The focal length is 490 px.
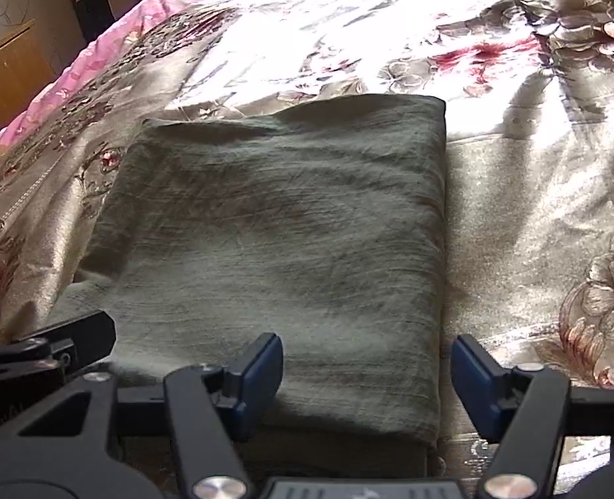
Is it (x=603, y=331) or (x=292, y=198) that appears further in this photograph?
(x=292, y=198)

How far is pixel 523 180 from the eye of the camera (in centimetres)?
23.7

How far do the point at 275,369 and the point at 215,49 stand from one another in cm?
56.5

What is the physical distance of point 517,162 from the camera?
247 millimetres

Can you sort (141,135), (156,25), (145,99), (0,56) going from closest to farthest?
(141,135), (145,99), (156,25), (0,56)

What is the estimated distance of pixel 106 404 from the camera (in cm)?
7.8

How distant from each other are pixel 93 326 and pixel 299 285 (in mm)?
87

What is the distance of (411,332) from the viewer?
0.569ft

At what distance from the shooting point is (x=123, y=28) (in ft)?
3.60

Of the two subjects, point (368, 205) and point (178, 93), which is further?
point (178, 93)

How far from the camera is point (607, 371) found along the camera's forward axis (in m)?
0.15

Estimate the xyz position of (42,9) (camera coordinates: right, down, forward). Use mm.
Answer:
(-1313, -1118, 1938)

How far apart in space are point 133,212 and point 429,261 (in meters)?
0.17

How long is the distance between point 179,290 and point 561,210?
186mm

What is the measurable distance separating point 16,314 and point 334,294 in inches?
9.31

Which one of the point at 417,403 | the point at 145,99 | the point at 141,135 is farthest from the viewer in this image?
the point at 145,99

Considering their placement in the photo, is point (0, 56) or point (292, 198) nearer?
point (292, 198)

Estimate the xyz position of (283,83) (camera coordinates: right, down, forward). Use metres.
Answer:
(-0.024, -0.151, 0.436)

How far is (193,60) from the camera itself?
59.2 cm

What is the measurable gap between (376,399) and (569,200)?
137 millimetres

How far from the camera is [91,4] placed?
2101 mm

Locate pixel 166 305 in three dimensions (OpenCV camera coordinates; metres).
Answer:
(-0.067, 0.027, 0.227)

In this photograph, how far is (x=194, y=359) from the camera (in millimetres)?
193
